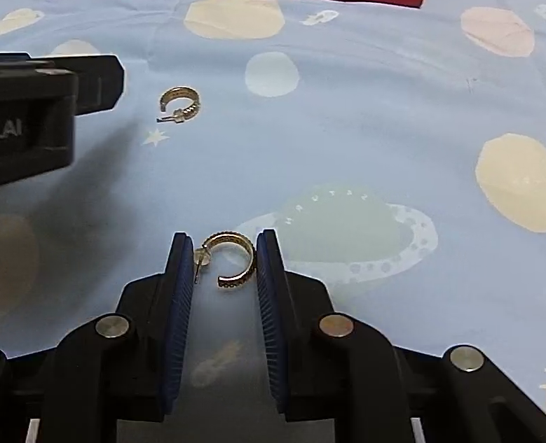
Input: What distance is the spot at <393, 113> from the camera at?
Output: 17.5cm.
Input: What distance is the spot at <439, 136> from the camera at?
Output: 16.8cm.
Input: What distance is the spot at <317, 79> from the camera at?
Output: 18.4cm.
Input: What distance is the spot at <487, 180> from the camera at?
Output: 15.8cm.
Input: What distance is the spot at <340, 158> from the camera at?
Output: 16.5cm.
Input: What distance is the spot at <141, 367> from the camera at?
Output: 7.4cm.
